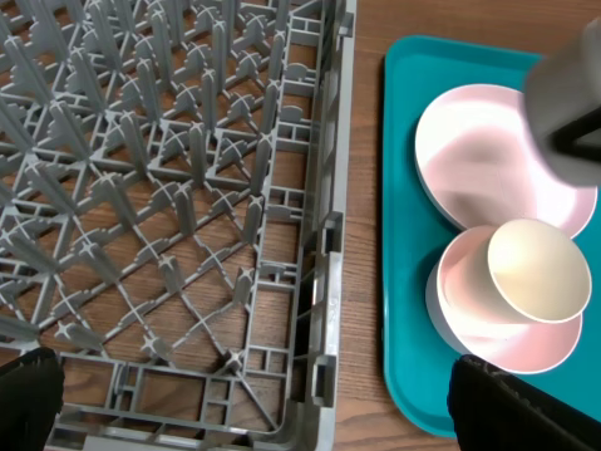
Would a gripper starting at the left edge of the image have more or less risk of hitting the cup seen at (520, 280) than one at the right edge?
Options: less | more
less
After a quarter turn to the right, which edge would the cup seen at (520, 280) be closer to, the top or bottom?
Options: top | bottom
bottom
